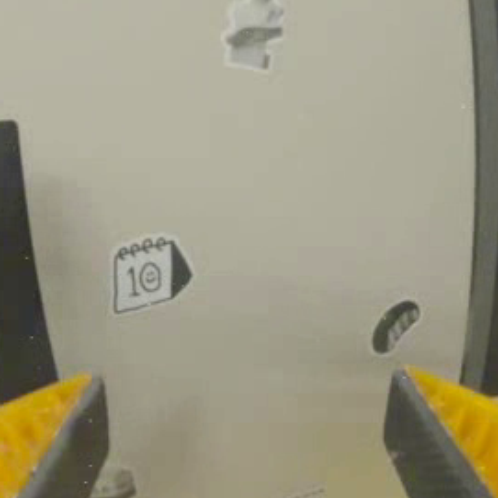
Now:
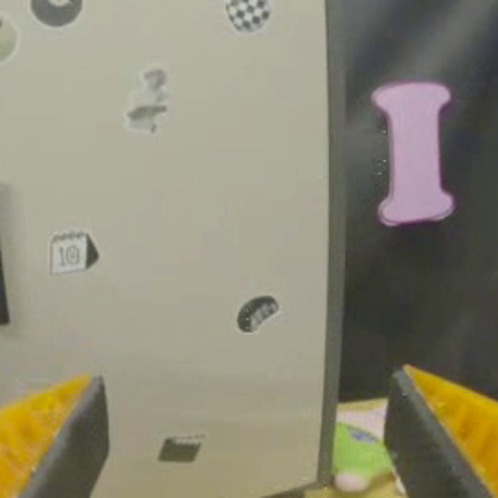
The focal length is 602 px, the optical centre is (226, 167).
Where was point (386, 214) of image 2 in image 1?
out of view
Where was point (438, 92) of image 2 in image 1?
out of view
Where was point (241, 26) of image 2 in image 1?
out of view
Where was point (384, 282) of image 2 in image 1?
out of view
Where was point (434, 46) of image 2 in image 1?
out of view
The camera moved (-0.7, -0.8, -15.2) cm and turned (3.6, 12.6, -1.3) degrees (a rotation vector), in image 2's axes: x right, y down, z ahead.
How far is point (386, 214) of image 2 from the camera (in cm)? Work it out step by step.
Same point in image 1: out of view, so can't triangulate
Depth ≈ 123.7 cm
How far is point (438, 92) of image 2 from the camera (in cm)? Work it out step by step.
Same point in image 1: out of view, so can't triangulate
Depth ≈ 122.9 cm
